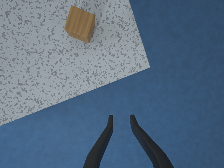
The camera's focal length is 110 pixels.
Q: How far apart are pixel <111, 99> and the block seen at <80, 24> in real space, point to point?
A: 81.3 centimeters
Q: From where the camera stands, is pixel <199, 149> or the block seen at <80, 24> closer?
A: the block seen at <80, 24>
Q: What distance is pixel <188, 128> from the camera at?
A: 109.9 centimeters
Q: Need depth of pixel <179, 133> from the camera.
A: 109.2 centimeters
